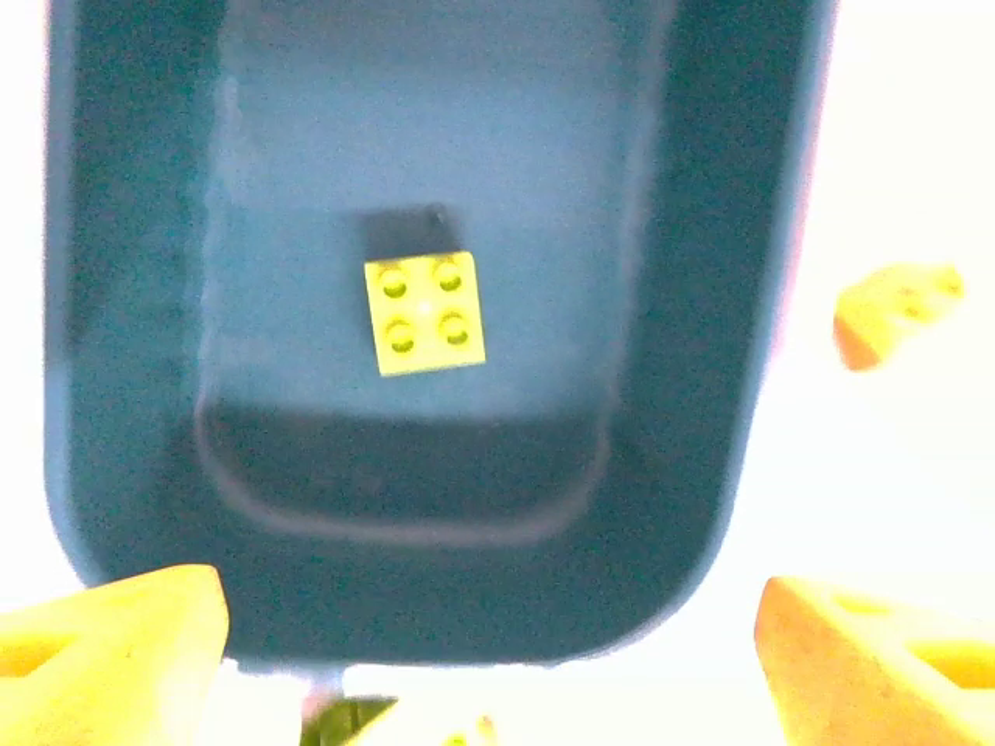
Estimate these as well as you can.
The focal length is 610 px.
the small lime green lego at (423, 296) depth along approach from the fingertips: 10.1 centimeters
the teal bin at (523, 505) depth along approach from the fingertips: 10.3 centimeters
L/R of the small lime green lego at (423, 296) w.r.t. gripper: left
the teal bin offset from gripper (L/R): right 1.1 centimeters
in-hand camera vertical offset from the gripper's centerline to the small lime green lego at (423, 296): up 1.5 centimeters
